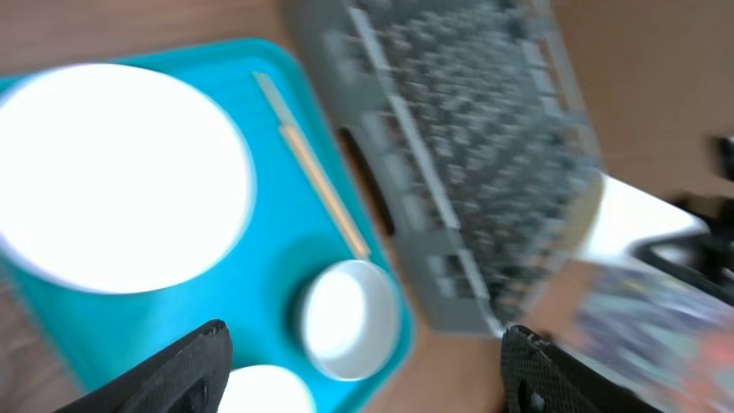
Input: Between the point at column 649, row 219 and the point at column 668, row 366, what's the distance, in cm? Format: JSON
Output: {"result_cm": 96.0}
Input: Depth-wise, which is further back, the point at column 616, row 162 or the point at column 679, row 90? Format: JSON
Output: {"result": "point at column 616, row 162"}
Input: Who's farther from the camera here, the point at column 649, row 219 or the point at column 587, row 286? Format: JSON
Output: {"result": "point at column 587, row 286"}
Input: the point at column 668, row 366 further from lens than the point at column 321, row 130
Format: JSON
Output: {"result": true}
